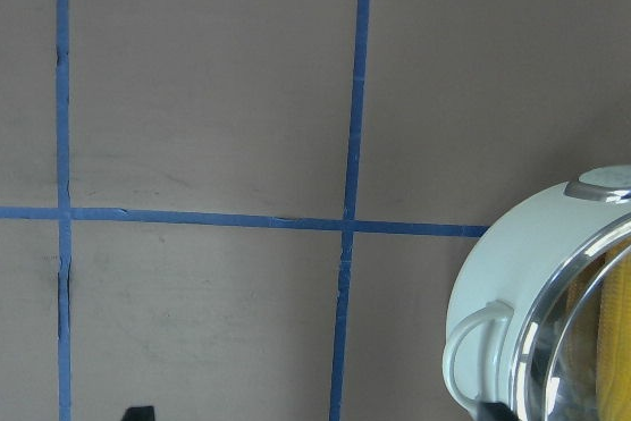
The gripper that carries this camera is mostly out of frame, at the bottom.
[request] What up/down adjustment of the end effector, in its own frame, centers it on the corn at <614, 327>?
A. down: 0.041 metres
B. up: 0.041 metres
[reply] A. down: 0.041 metres
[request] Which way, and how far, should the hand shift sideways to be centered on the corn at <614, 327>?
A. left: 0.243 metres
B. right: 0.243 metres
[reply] B. right: 0.243 metres
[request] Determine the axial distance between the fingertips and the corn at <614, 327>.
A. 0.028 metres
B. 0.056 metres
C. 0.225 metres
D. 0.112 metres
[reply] C. 0.225 metres
